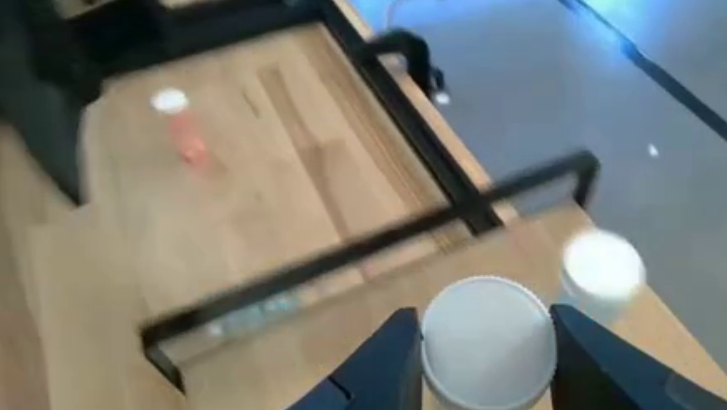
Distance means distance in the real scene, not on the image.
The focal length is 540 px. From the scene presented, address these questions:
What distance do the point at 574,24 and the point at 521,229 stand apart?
6.850 ft

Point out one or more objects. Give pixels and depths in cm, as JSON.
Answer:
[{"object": "small bottle", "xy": [486, 342], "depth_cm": 9.2}]

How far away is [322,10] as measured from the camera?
640 mm

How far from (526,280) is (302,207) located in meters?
0.265

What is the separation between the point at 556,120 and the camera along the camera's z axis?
1.721m

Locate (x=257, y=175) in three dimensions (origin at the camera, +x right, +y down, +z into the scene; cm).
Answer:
(-9.2, -2.5, 49.9)

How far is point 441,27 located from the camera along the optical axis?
83.00 inches

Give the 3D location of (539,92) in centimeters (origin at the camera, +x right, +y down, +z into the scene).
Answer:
(60.7, -38.8, 182.0)

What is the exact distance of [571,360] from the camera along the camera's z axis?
0.266ft

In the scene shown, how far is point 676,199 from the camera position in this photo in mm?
1467

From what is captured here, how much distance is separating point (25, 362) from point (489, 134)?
149.1 cm

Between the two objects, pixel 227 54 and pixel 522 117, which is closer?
pixel 227 54

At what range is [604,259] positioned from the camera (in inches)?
6.59

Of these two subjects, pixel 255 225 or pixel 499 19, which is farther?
pixel 499 19

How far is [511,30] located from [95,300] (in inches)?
76.89

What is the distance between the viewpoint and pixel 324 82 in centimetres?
57.7

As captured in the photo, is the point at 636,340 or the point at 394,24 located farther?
the point at 394,24

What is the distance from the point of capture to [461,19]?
213.4cm
